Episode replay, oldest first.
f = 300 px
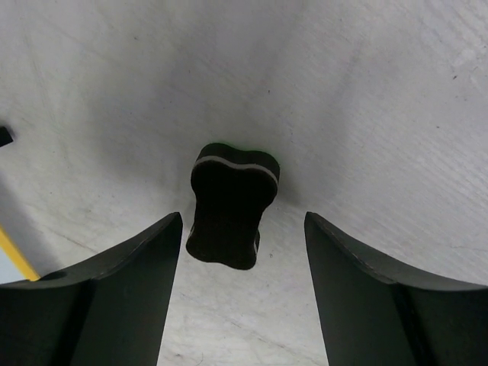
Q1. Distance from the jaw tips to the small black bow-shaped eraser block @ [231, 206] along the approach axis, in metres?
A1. 0.007 m.

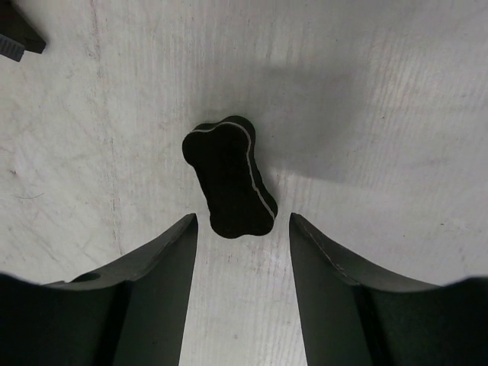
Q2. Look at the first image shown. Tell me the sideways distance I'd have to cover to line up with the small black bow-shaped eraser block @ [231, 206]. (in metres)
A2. 0.003 m left.

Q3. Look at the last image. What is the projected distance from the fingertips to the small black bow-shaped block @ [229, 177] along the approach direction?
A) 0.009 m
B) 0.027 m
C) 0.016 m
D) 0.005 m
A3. B) 0.027 m

